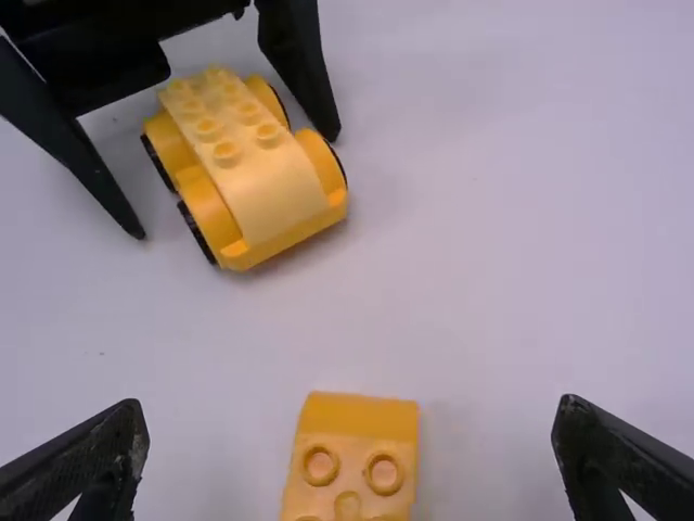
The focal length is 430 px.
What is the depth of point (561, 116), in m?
0.211
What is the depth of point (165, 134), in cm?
16.4
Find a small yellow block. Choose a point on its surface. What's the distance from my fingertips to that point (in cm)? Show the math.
Where the fingertips would meet: at (351, 421), depth ≈ 9.5 cm
Small yellow block: at (352, 435), depth ≈ 10.9 cm
Ahead = object depth - fingertip depth = 10.9 - 9.5 = 1.4 cm
Right of the fingertips ≈ 0.0 cm
Down from the fingertips ≈ 0.9 cm
Total distance = sqrt(ahead^2 + right^2 + down^2) = sqrt(1.4^2 + 0.0^2 + 0.9^2) = 1.7 cm
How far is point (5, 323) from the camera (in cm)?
16.0
